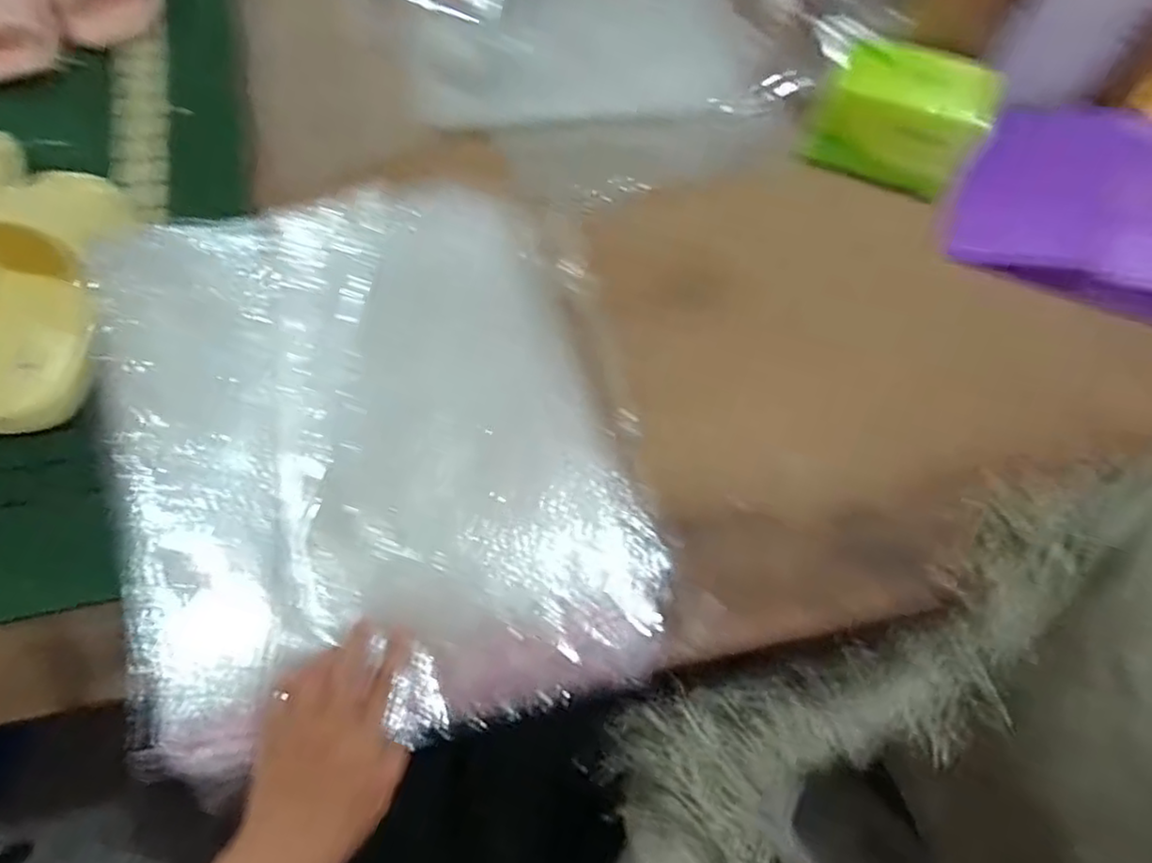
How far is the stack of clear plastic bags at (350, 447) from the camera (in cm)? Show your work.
Edges: (406, 188), (406, 744)
Physical size ≈ 40.1 cm
Size in pixels = 744 − 188 = 556 px
Focal length ≈ 680 px
Distance = focal length × physical size ÷ size in pixels = 680 × 40.1 ÷ 556 = 49.0 cm
